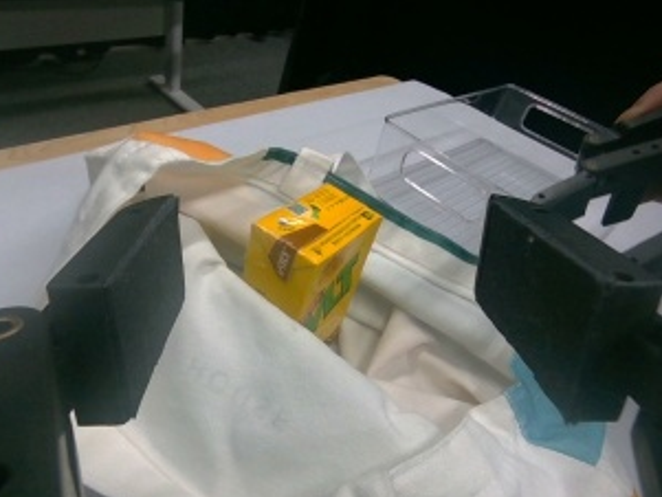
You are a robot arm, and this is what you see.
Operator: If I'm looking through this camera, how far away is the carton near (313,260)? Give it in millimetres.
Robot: about 222 millimetres
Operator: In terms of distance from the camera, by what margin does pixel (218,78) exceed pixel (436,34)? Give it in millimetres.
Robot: about 931 millimetres
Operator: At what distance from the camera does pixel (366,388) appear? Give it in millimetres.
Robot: about 208 millimetres
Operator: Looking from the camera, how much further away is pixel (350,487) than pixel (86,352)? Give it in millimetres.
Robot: about 82 millimetres
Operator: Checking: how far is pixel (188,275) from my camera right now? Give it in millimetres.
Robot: about 231 millimetres
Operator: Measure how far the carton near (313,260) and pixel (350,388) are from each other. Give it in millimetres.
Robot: about 59 millimetres
